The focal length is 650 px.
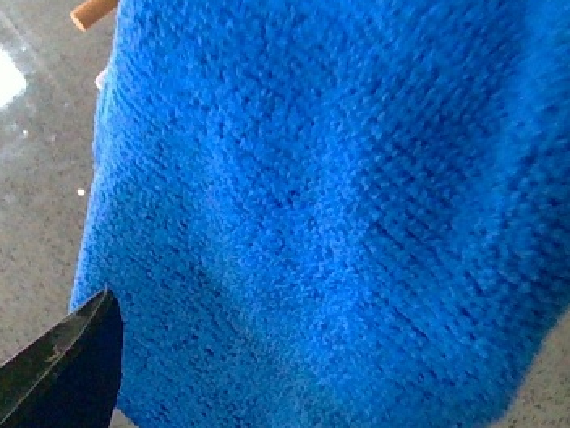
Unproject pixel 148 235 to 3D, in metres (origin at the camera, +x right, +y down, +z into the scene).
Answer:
(-0.027, 0.004, 0.129)

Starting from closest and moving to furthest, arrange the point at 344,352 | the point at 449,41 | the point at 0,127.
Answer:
1. the point at 449,41
2. the point at 344,352
3. the point at 0,127

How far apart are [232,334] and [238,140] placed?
4.1 centimetres

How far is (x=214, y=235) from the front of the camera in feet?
0.389

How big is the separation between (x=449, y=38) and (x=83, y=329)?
62mm

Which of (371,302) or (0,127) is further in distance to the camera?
(0,127)

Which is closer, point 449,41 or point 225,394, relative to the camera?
point 449,41

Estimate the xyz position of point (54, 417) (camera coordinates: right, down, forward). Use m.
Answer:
(-0.029, 0.025, 0.084)

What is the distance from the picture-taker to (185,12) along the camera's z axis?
0.100 meters

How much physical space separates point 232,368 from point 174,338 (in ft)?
0.047

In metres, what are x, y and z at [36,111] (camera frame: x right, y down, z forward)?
(-0.226, -0.094, 0.595)

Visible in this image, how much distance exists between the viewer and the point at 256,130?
10.2cm

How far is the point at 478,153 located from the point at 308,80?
0.091ft

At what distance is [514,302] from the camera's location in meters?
0.084

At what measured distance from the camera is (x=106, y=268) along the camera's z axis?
0.453 ft

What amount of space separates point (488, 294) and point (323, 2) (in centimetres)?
4.5

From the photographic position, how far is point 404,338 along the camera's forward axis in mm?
91

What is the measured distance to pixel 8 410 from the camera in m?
0.076

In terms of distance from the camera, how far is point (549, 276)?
3.26 inches

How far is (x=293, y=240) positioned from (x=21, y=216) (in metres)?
0.457

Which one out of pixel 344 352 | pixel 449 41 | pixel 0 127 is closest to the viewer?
pixel 449 41

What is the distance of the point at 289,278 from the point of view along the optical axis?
0.355ft

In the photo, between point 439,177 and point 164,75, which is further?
point 164,75
